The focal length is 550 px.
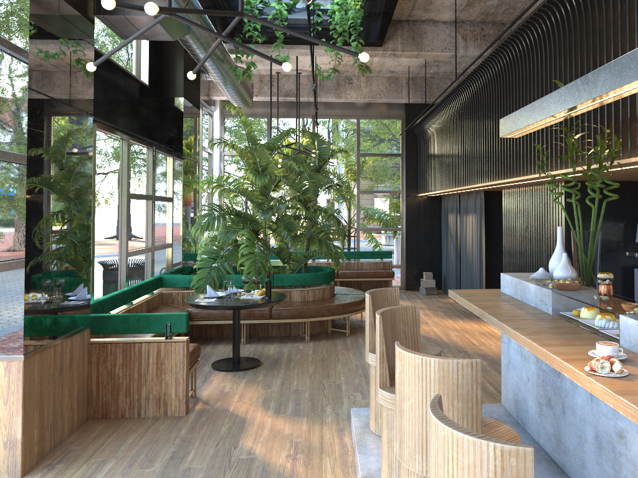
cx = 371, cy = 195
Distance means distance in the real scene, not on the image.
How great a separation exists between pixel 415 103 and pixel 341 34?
4.33m

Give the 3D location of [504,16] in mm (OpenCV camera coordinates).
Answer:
(1862, -2513, 7786)

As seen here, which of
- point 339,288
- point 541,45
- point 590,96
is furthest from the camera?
point 339,288

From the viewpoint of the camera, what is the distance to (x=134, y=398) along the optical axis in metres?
4.57

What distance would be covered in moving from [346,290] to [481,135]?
10.6ft

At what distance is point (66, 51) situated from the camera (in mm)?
4159

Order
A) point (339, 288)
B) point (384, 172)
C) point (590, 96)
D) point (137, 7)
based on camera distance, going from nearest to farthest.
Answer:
point (137, 7), point (590, 96), point (339, 288), point (384, 172)

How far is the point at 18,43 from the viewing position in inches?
142

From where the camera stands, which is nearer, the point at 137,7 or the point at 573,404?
the point at 137,7

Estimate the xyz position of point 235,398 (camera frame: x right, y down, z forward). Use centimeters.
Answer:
(-124, 186, 505)

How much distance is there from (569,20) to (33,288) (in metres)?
4.53

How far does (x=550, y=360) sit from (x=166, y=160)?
249 inches

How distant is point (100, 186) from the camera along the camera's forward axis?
19.3 ft

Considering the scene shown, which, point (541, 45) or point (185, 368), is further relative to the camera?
point (541, 45)

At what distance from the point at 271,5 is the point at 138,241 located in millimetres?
3601

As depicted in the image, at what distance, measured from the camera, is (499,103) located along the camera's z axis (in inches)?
253

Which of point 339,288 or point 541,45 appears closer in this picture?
point 541,45

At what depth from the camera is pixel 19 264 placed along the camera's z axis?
3577 millimetres

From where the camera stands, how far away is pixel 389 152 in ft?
39.8

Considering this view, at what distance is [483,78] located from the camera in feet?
22.7

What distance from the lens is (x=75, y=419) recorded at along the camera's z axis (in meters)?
4.30

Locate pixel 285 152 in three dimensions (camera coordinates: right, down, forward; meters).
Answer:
(-1.87, -0.91, 11.94)

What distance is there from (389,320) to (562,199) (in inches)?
130
